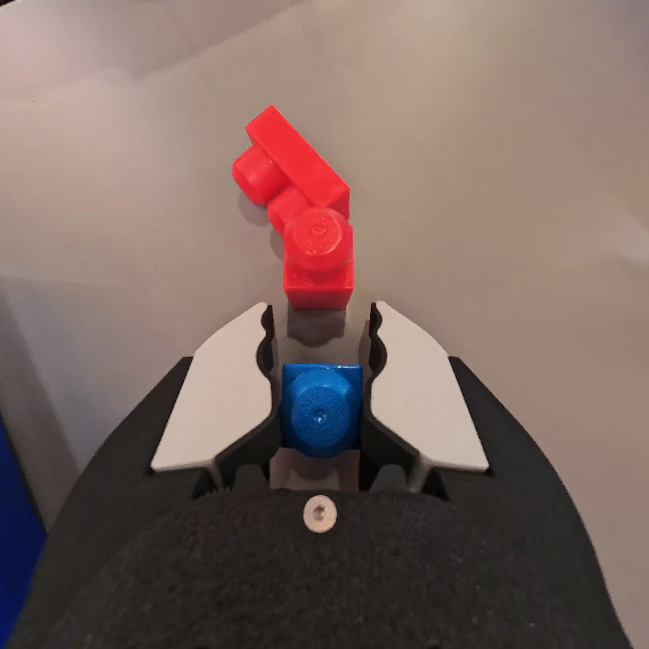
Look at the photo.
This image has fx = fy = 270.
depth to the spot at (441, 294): 15.9 centimeters
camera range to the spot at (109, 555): 4.7 centimeters
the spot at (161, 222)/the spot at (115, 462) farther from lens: the spot at (161, 222)
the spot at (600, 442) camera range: 14.5 centimeters
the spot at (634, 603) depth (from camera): 13.1 centimeters
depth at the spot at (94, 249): 16.1 centimeters
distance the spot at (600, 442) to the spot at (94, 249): 30.3 centimeters
